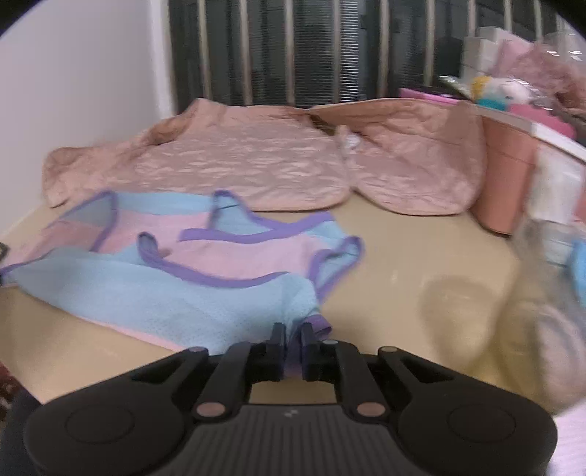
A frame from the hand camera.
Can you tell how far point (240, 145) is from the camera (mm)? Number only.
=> 528
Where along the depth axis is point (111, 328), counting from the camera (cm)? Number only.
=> 18.2
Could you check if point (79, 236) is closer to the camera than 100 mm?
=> Nope.
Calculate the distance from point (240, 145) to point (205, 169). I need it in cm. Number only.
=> 14.6
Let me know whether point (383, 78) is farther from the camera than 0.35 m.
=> Yep.
